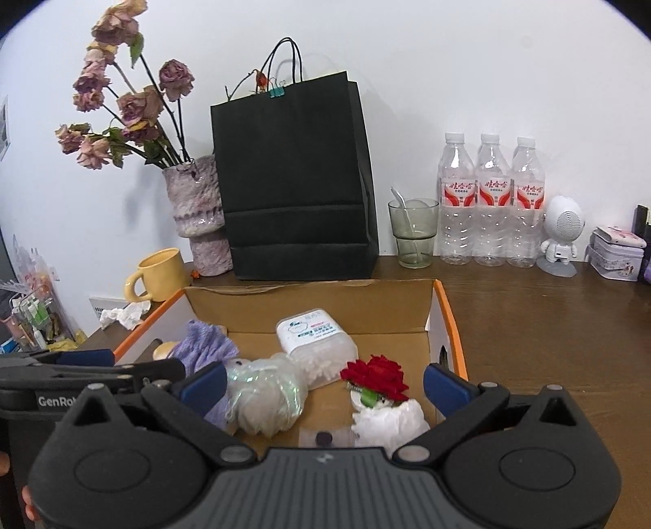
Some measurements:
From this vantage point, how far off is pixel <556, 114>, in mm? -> 341 mm
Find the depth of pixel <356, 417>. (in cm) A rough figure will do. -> 24 cm
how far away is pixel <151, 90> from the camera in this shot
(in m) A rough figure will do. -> 0.35 m
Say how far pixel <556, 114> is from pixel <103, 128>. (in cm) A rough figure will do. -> 110 cm
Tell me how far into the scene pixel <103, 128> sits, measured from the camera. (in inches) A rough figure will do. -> 24 in
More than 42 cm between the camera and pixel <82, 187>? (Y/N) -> Y
